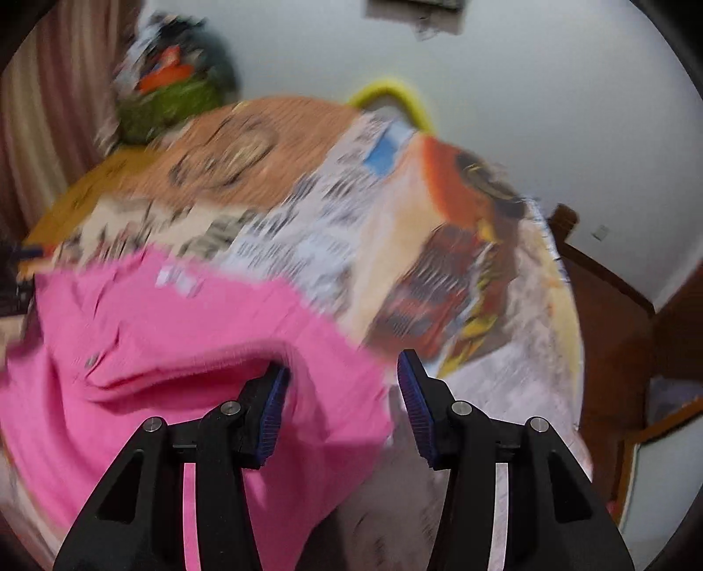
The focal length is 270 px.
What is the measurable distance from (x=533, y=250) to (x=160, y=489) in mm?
438

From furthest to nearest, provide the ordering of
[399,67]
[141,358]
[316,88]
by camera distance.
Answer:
[316,88]
[399,67]
[141,358]

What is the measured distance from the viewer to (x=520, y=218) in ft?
1.158

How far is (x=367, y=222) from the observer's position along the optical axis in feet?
0.781

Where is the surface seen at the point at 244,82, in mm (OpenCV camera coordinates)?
(-556, -1179, 1119)

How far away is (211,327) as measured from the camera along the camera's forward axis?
16.3 centimetres

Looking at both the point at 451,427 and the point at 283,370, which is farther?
the point at 283,370

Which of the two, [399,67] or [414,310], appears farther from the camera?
[399,67]

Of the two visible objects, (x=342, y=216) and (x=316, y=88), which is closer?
(x=342, y=216)

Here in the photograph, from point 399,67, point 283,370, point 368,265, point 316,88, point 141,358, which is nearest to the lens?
point 283,370

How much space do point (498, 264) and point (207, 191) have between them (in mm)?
452

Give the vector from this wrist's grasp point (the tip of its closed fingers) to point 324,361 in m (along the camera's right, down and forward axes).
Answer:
(-0.012, 0.004, 0.027)

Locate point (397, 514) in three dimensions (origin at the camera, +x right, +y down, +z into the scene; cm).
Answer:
(2.9, 11.7, 10.5)

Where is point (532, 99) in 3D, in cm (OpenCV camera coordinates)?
(79.1, -80.6, 70.6)

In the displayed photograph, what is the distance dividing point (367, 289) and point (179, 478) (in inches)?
6.56

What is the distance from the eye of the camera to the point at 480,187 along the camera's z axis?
0.379 m

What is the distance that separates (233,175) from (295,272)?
11.65 inches

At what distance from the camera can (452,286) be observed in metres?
0.203

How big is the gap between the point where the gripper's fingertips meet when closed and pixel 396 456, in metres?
0.064

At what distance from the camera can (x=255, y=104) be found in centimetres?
49.5

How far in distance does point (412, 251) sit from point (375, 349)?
9.3 centimetres

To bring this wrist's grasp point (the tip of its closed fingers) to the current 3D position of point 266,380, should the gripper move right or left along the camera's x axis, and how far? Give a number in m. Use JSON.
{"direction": "left", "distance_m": 0.030}

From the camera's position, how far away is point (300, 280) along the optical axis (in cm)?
20.7

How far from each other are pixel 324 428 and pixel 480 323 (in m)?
0.133

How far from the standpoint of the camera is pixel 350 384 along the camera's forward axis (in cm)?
14.8

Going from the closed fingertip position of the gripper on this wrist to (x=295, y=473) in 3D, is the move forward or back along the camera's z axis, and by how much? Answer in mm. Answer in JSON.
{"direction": "back", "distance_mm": 23}

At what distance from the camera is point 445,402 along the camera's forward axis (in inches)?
3.18
